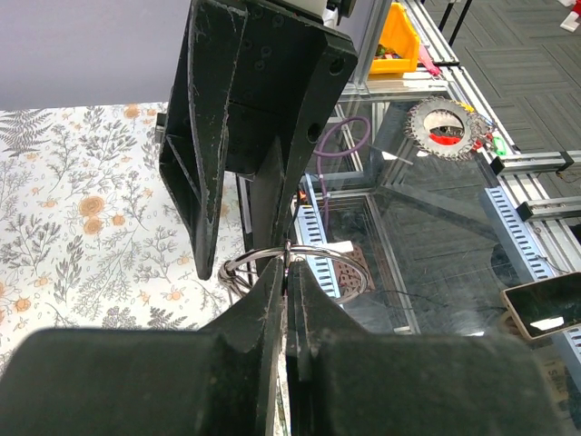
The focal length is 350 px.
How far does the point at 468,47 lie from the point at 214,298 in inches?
101.26

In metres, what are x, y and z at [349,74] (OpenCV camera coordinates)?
(0.027, -0.072, 0.170)

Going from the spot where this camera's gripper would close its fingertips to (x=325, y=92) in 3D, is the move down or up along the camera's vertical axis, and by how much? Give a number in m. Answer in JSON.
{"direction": "up", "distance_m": 0.082}

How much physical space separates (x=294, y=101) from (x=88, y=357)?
0.168m

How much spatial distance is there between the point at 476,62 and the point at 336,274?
2320mm

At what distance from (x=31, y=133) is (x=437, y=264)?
0.768 metres

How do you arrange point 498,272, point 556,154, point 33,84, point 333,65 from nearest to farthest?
1. point 333,65
2. point 498,272
3. point 33,84
4. point 556,154

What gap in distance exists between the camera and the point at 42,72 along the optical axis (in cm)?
67.2

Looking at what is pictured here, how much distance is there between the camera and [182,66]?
0.537ft

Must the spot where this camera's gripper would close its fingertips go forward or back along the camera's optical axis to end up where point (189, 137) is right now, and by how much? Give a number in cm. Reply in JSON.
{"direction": "forward", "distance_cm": 4.2}

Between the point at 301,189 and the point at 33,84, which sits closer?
the point at 301,189

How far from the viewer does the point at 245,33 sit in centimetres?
16.0

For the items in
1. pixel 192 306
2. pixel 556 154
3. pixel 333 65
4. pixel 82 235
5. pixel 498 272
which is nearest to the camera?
pixel 333 65

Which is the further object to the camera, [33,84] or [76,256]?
[33,84]

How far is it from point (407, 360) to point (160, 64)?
2.638ft

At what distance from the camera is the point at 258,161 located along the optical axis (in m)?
0.219

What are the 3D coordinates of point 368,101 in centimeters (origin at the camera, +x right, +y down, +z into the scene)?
(16.7, -26.9, 78.0)

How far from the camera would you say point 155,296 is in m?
0.514

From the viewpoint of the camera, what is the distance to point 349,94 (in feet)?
2.580

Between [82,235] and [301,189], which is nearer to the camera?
[82,235]

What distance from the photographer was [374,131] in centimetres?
73.6

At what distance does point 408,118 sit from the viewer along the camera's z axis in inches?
29.21

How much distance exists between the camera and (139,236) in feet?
1.842

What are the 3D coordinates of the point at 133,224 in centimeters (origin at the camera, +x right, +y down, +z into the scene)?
(-25.8, 0.3, 57.1)

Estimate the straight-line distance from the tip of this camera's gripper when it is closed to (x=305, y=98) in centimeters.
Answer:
8.3

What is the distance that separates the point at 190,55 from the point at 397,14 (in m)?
0.882

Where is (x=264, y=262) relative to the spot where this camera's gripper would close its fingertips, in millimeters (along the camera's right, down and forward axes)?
(-11, 2, 34)
